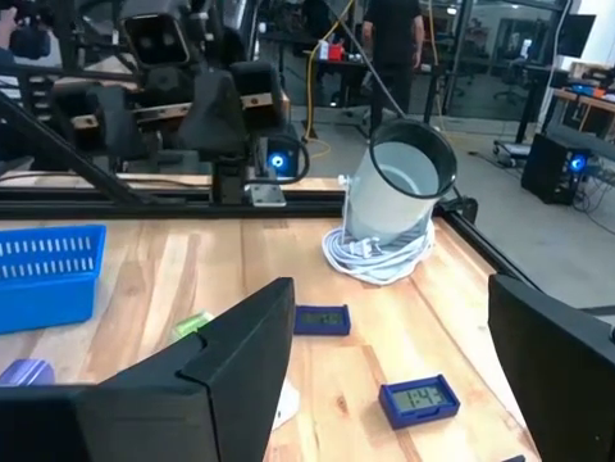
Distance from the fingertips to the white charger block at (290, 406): 28 centimeters.
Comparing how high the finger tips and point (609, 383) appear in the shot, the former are higher.
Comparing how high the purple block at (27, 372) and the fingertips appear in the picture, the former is lower.
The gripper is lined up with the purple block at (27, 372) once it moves 26 centimeters to the left and 16 centimeters down.
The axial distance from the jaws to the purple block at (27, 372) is 16 centimeters.
